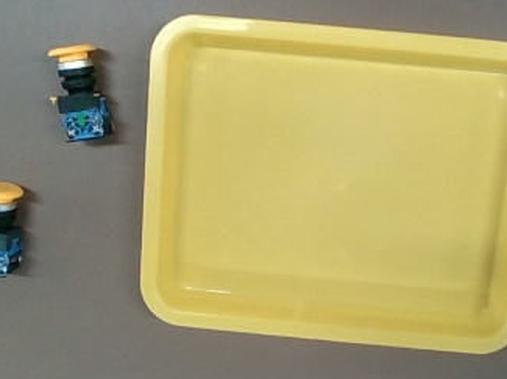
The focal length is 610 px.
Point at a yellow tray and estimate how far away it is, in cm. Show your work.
Pixel: (156, 172)
Endpoints: (330, 341), (359, 29)
Size in pixels = sqrt((359 - 330)**2 + (341 - 29)**2) = 313 px
Physical size ~ 26.8 cm
Depth = focal length * physical size / size in pixels = 610 * 26.8 / 313 = 52.2 cm
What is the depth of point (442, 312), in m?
0.55
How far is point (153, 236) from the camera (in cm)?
51.9
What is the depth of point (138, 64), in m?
0.52
